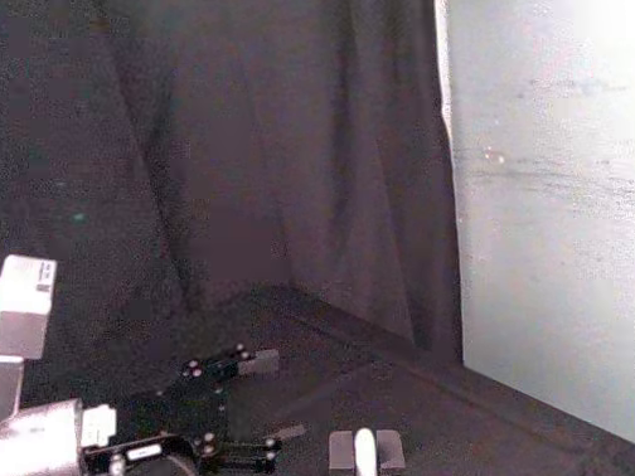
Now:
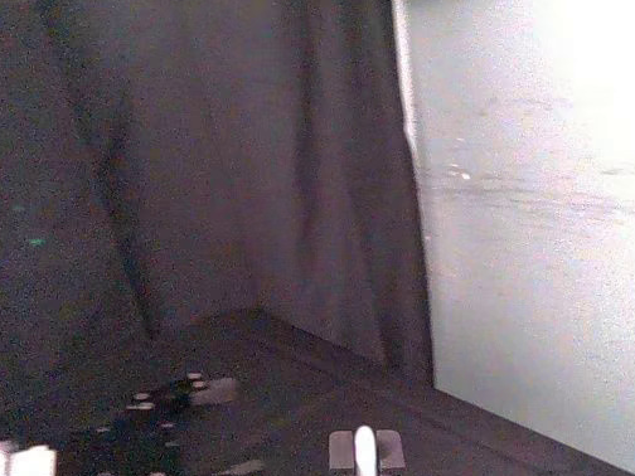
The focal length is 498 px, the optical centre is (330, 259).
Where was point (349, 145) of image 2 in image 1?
[384, 127]
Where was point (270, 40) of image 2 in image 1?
[308, 22]
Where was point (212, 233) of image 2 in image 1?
[249, 212]
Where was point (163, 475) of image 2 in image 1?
[215, 435]
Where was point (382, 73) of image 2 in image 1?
[419, 55]
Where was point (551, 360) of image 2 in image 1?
[580, 344]
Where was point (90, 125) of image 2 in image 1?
[135, 106]
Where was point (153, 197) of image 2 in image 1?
[193, 176]
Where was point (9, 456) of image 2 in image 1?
[81, 412]
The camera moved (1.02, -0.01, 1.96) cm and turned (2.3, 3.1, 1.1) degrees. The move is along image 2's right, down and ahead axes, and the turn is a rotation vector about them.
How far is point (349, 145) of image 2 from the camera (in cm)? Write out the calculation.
In image 1: (384, 127)
Lens distortion: small
Corrected for the turn = (384, 127) rotated by (-2.3, -3.1, -1.1) degrees = (354, 148)
Disparity in x = 354 - 349 = 5 px, too small to triangulate
Depth by eye ~ 83.5 cm
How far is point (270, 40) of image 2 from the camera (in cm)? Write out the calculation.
In image 1: (308, 22)
Lens distortion: small
Corrected for the turn = (308, 22) rotated by (-2.3, -3.1, -1.1) degrees = (277, 46)
Disparity in x = 277 - 270 = 7 px, too small to triangulate
Depth by eye ~ 75.7 cm
